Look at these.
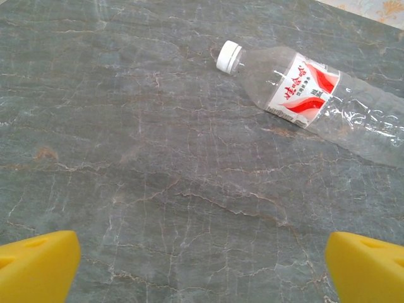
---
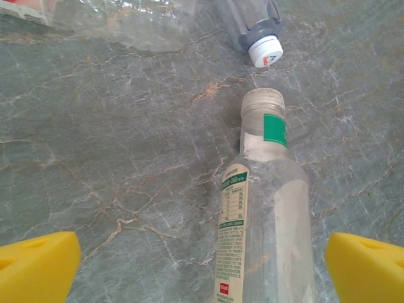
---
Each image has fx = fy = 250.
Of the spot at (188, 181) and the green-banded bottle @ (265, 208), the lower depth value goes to the green-banded bottle @ (265, 208).
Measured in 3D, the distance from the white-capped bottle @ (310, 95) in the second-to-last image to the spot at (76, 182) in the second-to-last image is 23.0 cm.
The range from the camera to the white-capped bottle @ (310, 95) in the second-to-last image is 23.7 cm.
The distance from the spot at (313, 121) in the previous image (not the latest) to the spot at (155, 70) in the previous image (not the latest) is 18.6 cm.
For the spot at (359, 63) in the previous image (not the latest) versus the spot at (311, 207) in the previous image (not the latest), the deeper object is the spot at (359, 63) in the previous image (not the latest).
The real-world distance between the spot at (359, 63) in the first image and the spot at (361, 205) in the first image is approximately 22.6 cm.
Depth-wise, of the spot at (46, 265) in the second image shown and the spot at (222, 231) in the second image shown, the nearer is the spot at (46, 265) in the second image shown.
